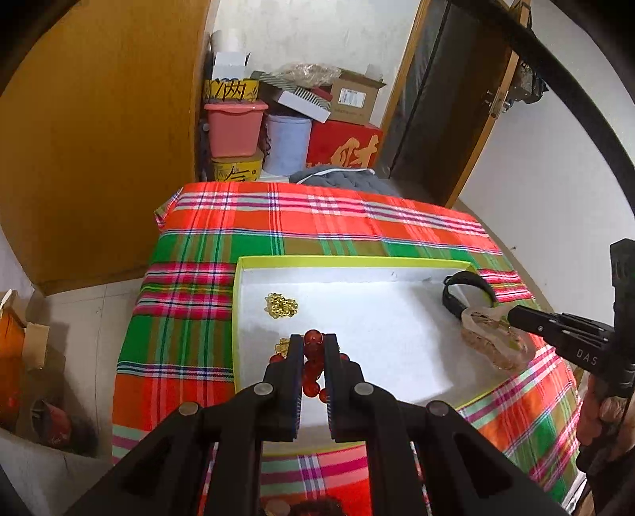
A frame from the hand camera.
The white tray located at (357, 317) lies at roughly 0.217 m from the camera.
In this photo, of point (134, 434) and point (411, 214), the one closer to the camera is point (134, 434).
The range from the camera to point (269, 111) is 0.761 m.
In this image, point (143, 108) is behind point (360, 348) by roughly 0.156 m.
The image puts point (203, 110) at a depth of 0.617 m.
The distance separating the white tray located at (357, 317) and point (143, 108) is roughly 0.622 m.
